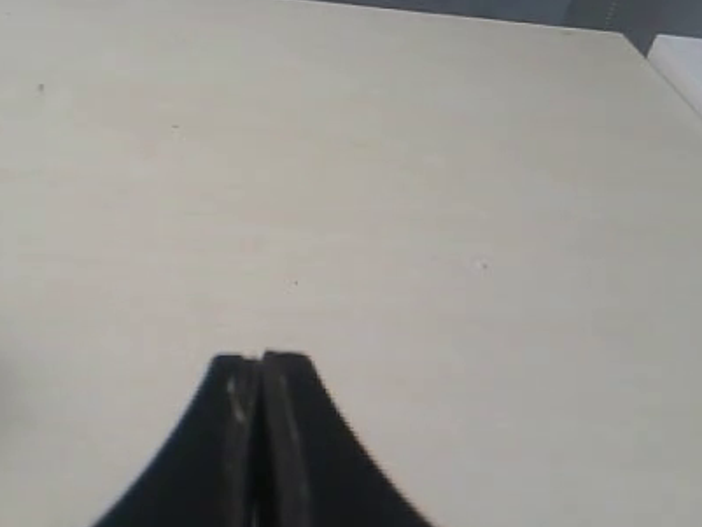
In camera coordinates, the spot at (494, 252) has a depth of 45.0cm.
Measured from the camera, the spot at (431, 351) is 38.6cm away.
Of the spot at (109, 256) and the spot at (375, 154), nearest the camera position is the spot at (109, 256).
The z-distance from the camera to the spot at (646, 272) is 46.2cm.
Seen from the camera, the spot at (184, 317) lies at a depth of 37.1cm.
